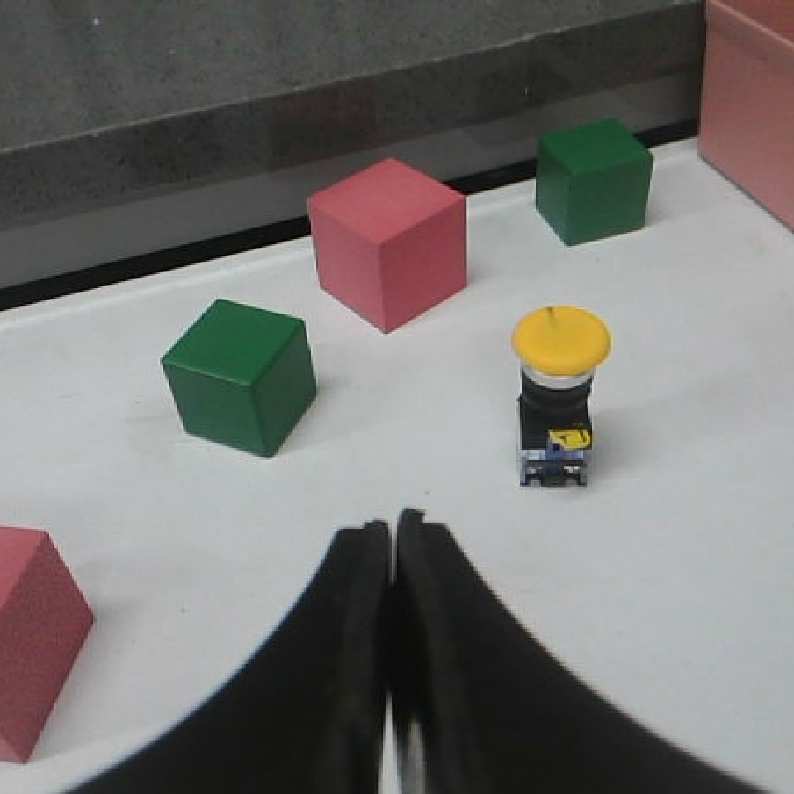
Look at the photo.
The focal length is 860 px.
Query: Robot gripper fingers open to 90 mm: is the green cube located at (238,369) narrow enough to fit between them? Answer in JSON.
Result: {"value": true}
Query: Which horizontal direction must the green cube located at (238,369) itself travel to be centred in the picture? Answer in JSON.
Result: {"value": "right"}
